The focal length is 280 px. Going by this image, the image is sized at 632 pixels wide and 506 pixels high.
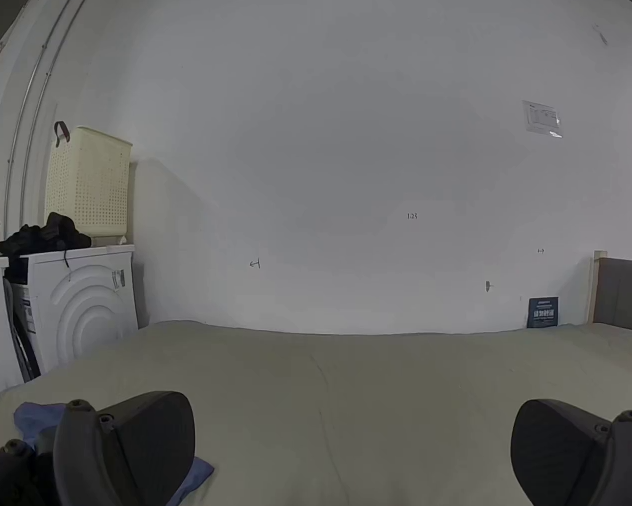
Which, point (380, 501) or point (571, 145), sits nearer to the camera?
point (380, 501)

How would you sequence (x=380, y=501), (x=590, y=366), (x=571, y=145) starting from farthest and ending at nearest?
(x=571, y=145) > (x=590, y=366) > (x=380, y=501)

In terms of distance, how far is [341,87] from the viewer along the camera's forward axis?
1077mm

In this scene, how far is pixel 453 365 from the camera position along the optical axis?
701 mm

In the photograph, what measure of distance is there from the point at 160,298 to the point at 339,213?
3.099ft

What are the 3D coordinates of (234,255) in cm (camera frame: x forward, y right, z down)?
(118.2, -34.9, 0.8)

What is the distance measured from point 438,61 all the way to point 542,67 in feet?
1.890

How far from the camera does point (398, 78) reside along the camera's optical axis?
1.034 metres

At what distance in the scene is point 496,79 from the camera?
0.953m

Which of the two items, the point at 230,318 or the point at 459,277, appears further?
the point at 230,318

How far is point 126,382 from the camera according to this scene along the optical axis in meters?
0.585

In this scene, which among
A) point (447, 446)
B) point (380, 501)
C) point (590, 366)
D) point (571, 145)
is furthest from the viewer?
point (571, 145)

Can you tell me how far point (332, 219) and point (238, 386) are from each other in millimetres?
705

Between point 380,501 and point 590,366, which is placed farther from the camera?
point 590,366

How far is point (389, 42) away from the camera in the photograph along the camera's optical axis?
102.9 centimetres

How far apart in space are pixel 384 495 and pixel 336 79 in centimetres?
134.1

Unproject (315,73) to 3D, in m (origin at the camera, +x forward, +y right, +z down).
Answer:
(1.092, -0.026, -0.785)

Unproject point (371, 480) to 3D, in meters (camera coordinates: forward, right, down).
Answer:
(0.324, 0.071, 0.337)

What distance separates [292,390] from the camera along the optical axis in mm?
620

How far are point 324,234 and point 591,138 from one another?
1.429m

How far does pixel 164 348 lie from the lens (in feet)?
2.800

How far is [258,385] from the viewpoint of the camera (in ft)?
2.116

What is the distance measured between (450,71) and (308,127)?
2.245ft
